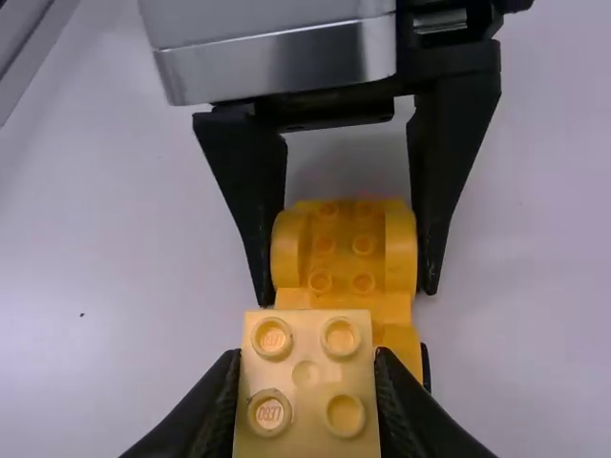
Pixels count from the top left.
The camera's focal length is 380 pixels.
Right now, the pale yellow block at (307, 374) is 0.3 in from the gripper tips.
